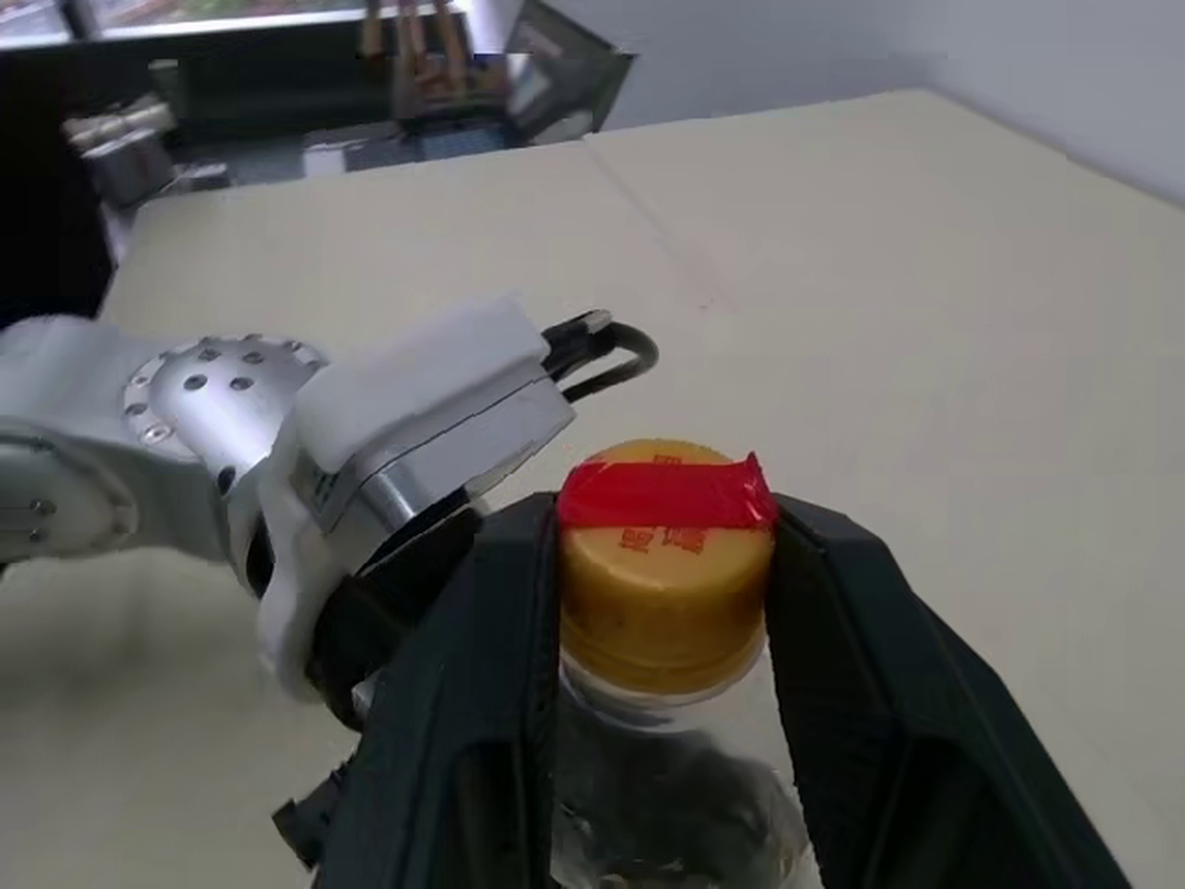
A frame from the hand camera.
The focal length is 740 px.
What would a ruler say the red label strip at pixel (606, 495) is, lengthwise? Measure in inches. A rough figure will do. 1 in
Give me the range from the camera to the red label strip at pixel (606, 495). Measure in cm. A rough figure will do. 9 cm
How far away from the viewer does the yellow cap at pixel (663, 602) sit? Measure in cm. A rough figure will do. 8 cm
